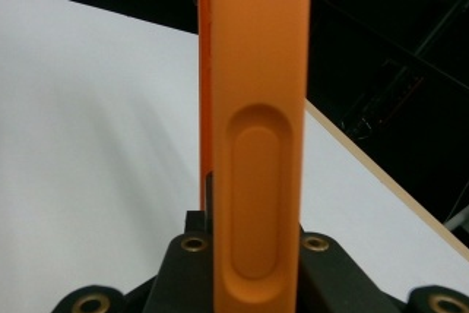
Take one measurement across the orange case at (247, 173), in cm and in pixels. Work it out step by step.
Actual size ≈ 1.3 cm
Endpoints: (213, 172), (299, 176)
Size in pixels = sqrt((299 - 213)^2 + (176 - 172)^2) = 86 px
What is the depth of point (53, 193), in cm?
20.8
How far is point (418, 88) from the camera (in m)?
1.72
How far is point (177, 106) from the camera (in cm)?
36.4
